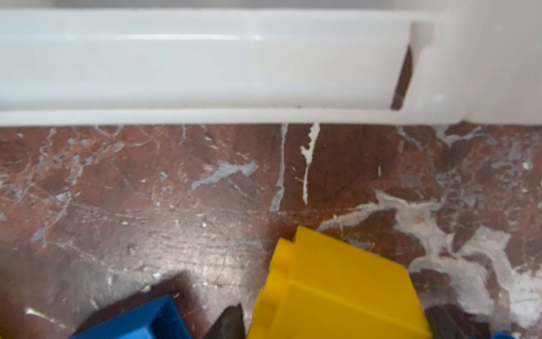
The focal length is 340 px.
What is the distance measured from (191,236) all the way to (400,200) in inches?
2.75

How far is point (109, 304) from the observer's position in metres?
0.132

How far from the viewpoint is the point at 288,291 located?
0.088 meters

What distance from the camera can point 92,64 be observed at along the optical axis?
2.81 inches

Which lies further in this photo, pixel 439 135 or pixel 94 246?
pixel 94 246

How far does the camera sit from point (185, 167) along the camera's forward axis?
11.6 centimetres

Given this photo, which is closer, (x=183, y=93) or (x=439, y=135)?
(x=183, y=93)

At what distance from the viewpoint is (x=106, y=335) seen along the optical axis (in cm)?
12.1

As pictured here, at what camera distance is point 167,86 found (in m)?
0.073

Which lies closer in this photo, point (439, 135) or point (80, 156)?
point (439, 135)

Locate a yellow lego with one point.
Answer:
(339, 325)

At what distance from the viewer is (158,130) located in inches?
4.52

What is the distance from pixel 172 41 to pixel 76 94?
28mm

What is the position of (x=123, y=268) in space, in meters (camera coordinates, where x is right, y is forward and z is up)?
(-0.047, 0.128, -0.030)

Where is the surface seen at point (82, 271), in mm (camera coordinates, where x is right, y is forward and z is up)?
(-61, 131, -30)

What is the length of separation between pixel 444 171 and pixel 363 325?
0.166ft

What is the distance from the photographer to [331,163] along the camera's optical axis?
0.356 feet

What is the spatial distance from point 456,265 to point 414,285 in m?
0.015
